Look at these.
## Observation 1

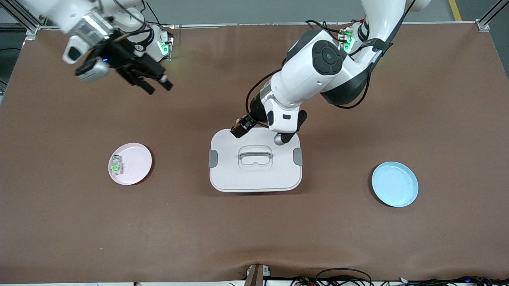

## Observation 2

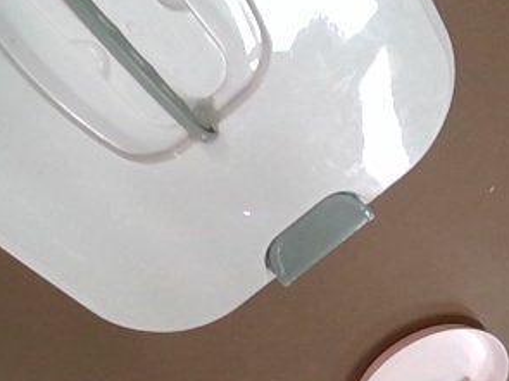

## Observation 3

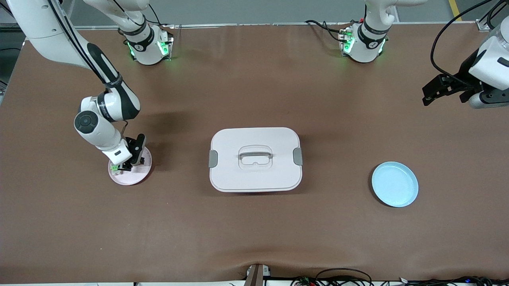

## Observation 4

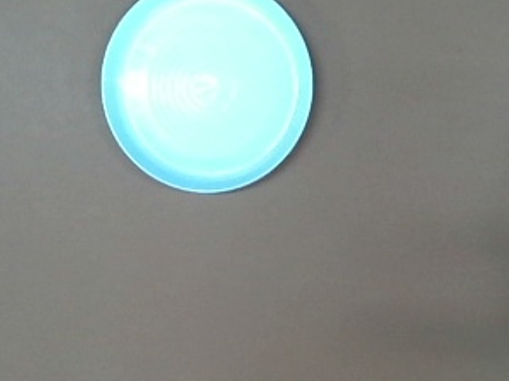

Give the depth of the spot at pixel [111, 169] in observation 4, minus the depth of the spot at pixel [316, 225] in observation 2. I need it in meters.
0.255 m
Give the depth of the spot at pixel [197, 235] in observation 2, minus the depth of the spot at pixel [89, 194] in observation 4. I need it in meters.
-0.272 m
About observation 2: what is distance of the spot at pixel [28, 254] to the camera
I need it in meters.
0.330 m
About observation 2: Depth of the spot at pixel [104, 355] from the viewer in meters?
0.560 m
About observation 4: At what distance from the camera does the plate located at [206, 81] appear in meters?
0.600 m
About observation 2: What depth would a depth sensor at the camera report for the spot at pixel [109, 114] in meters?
0.310 m
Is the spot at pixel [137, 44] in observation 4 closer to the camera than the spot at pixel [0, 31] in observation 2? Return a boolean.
false
